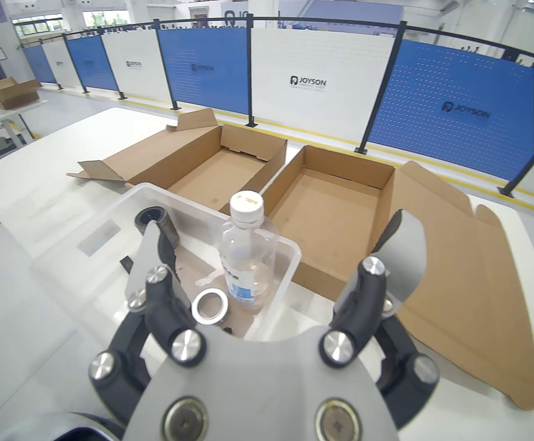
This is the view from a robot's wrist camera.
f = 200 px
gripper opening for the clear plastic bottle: 5.9 cm
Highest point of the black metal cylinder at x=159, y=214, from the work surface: 7.2 cm
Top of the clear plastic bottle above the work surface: 18.5 cm
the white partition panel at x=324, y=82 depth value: 186.3 cm
